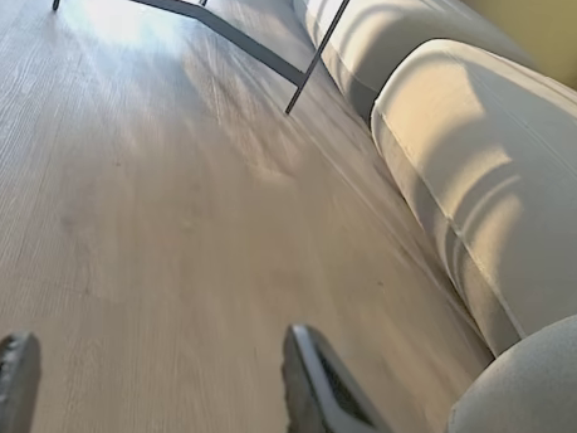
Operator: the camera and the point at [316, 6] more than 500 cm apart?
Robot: no
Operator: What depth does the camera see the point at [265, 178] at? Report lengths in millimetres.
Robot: About 1417 mm.
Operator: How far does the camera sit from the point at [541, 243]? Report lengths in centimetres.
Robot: It's roughly 112.9 cm from the lens.
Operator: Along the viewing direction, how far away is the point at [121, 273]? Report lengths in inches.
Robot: 35.8 in from the camera.
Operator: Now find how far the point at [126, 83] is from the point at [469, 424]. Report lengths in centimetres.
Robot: I get 114.0 cm.
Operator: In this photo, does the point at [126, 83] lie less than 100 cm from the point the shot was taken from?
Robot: no
